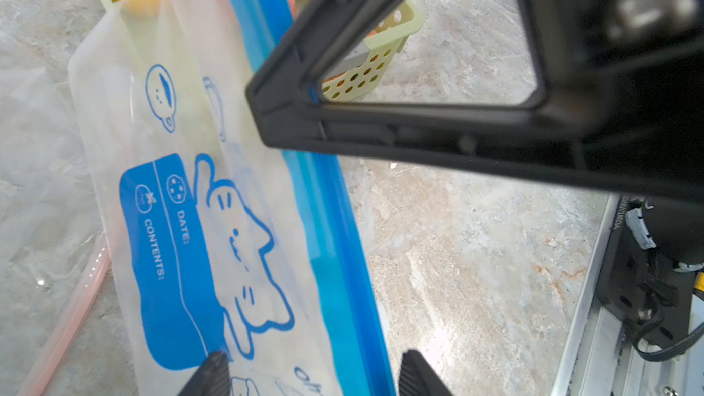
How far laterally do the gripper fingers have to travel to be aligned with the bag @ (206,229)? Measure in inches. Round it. left by 2 inches
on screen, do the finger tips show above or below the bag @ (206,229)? below
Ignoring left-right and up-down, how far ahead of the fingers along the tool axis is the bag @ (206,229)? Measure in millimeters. 54 millimeters
